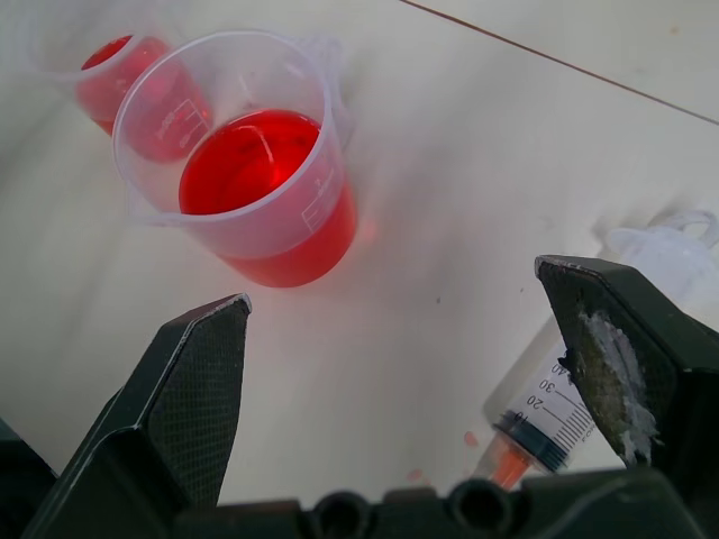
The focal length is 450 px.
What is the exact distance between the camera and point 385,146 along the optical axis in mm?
265

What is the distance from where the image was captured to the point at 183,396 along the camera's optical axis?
0.222 feet

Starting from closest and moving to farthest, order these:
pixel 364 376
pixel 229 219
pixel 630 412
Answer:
pixel 630 412
pixel 229 219
pixel 364 376

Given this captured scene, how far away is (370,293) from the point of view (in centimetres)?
23.7

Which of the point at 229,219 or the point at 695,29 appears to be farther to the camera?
the point at 695,29

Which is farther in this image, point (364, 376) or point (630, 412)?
point (364, 376)

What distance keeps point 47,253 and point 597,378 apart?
0.301m

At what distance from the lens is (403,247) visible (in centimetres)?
24.4

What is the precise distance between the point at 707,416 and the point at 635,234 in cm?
20.9

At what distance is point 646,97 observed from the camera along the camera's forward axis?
264 millimetres

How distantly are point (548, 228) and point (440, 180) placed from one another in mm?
65

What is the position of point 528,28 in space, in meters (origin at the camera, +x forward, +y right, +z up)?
(0.288, 0.115, 0.158)

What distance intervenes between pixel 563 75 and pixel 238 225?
0.230 m

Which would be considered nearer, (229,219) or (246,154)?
(229,219)

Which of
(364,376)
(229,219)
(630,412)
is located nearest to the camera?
(630,412)

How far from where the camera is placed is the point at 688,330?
62mm

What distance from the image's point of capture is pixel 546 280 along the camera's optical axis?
0.097 metres

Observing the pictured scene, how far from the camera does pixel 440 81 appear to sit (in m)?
0.278

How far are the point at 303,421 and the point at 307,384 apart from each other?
0.059 feet

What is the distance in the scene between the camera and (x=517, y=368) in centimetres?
21.6

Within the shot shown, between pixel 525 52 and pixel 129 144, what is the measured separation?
0.793 feet

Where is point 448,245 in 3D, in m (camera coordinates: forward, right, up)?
(0.243, 0.052, 0.013)

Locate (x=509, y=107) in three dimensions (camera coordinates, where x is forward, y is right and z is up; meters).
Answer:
(0.269, 0.095, 0.099)
